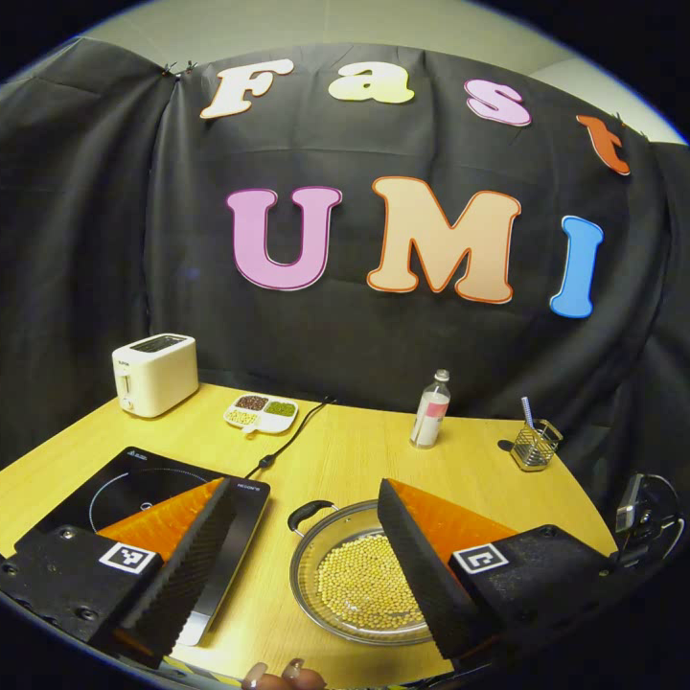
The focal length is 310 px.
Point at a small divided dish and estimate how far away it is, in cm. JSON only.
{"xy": [262, 412], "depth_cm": 65.6}
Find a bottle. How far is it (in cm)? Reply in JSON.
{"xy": [430, 420], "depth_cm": 56.2}
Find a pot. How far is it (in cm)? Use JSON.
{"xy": [305, 575], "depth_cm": 24.7}
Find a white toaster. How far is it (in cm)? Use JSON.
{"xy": [156, 372], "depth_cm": 60.4}
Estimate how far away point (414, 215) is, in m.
0.57
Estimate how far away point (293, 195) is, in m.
0.64
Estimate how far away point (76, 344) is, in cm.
62.9
